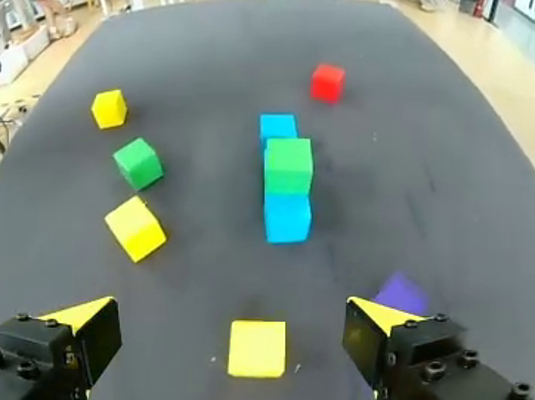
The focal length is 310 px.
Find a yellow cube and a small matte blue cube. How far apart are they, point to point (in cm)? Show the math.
Yellow cube: at (139, 233), depth ≈ 21.1 cm
Small matte blue cube: at (287, 211), depth ≈ 21.2 cm
Offset in the image plane ≈ 10.4 cm
Depth offset = 21.2 - 21.1 = 0.1 cm
Total distance = √(offset in the image plane² + depth offset²) = √(10.4² + 0.1²) = 10.4 cm
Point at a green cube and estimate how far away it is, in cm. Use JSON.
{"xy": [139, 166], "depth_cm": 25.4}
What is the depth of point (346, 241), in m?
0.23
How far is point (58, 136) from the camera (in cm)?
33.3
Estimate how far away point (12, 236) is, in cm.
24.5
